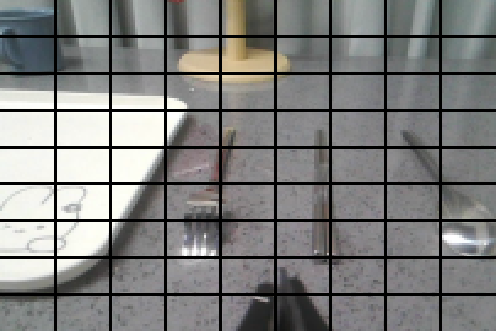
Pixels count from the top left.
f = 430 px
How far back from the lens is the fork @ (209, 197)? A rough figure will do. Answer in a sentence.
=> That's 26 cm.
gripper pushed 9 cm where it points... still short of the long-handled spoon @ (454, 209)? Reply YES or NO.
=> YES.
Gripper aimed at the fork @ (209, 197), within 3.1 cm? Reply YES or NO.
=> NO.
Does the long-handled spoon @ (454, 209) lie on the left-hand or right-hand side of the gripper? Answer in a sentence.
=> It's right for the long-handled spoon @ (454, 209).
